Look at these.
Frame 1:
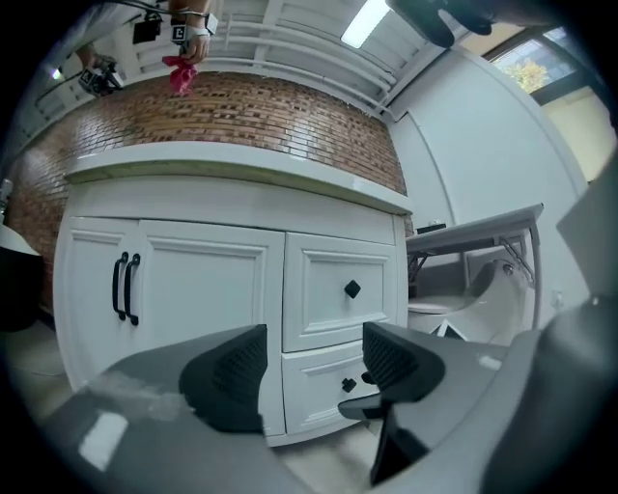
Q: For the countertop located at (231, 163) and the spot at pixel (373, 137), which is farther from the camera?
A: spot at pixel (373, 137)
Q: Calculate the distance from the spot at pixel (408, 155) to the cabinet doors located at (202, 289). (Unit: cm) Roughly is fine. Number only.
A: 179
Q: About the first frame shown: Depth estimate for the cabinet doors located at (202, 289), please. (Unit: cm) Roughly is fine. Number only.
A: 20
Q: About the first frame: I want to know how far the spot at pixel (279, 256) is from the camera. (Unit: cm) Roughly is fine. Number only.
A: 26
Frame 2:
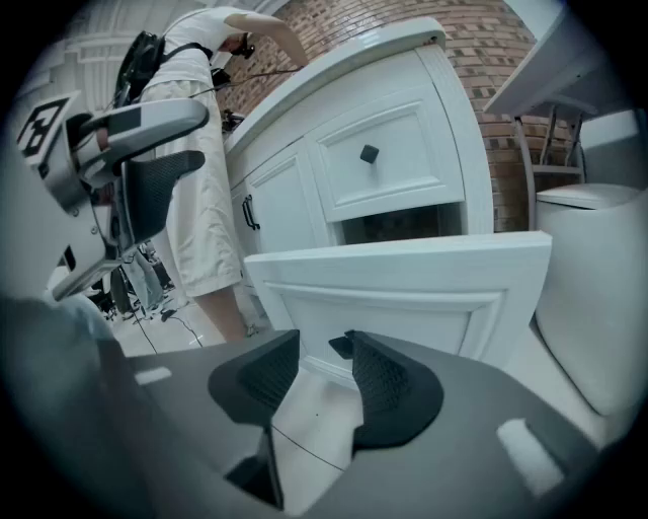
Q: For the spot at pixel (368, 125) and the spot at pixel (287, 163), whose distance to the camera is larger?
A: spot at pixel (287, 163)
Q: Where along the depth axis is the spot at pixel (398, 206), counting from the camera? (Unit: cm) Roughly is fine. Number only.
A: 26
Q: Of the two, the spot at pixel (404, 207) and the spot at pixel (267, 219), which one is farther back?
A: spot at pixel (267, 219)
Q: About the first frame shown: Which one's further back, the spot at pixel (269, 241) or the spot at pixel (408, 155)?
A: spot at pixel (408, 155)
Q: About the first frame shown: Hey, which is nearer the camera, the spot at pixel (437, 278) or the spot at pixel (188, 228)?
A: spot at pixel (188, 228)
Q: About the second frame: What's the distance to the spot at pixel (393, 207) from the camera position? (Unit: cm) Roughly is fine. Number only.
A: 27
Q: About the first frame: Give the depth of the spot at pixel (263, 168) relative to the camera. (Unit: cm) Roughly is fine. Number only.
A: 23
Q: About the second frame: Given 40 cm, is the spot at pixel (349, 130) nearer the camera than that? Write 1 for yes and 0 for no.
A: 1
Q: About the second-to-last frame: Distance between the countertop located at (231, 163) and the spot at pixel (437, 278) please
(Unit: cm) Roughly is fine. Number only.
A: 125
